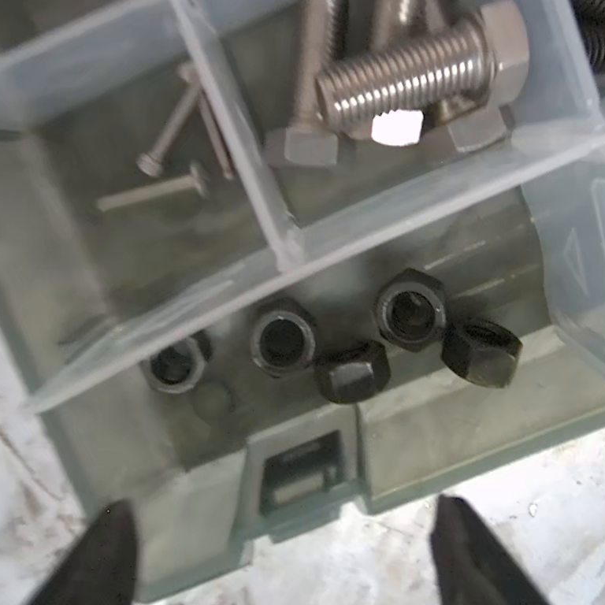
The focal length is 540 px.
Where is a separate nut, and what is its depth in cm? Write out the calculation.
Location: (349, 373)
Endpoints: (318, 389), (387, 360)
Size in pixels = √((387 − 318)² + (389 − 360)²) = 75 px
True size ≈ 2.3 cm
Distance from the camera = focal length × true size ÷ size in pixels = 540 × 2.3 ÷ 75 = 16.6 cm
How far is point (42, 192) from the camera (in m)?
0.174
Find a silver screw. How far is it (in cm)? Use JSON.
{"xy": [191, 183], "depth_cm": 17.0}
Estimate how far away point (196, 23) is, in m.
0.122
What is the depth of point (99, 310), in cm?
17.9
